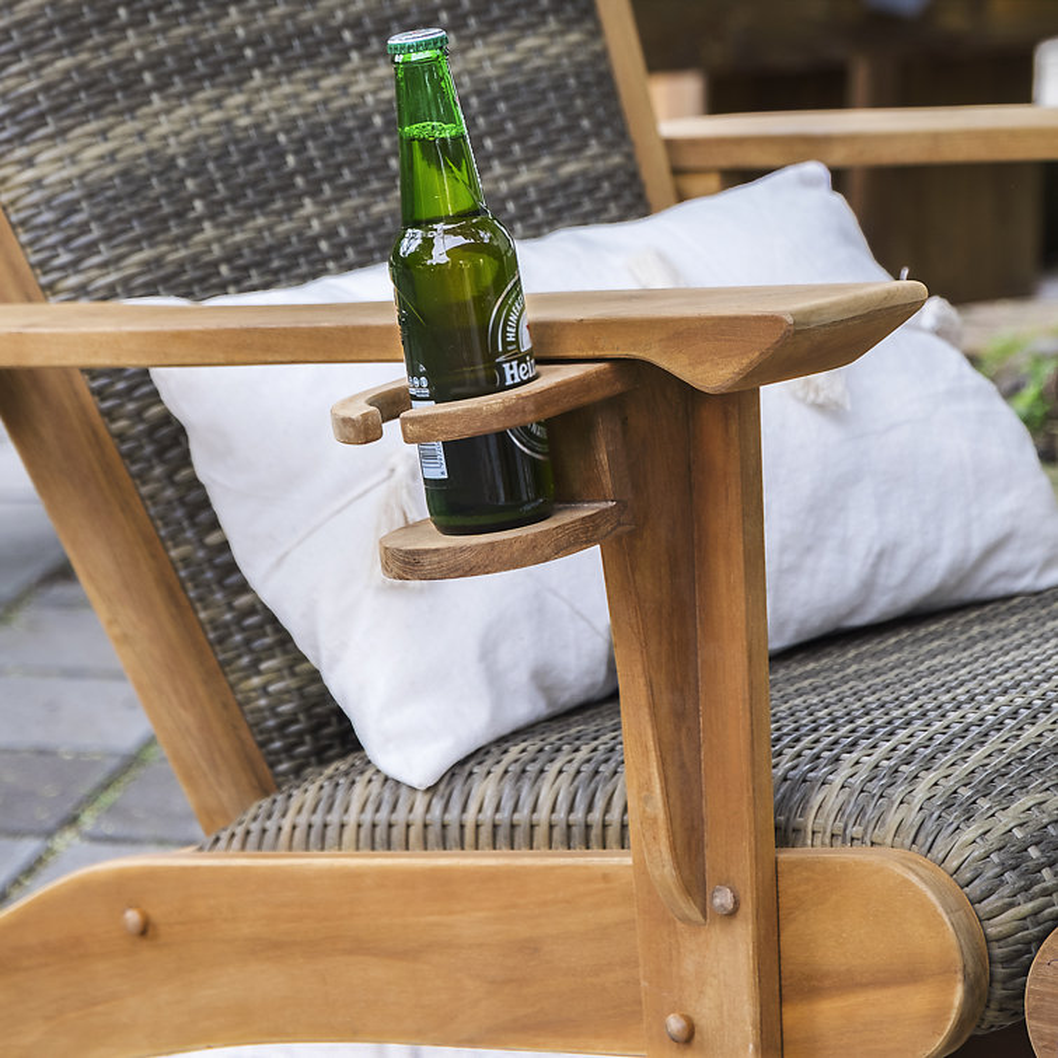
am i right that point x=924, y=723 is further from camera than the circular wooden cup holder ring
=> yep
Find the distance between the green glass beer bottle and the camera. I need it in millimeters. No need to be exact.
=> 1103 mm
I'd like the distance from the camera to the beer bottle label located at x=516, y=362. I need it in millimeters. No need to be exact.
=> 1078 mm
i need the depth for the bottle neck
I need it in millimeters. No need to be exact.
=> 1116 mm
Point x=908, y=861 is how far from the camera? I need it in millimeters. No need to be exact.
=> 1131 mm
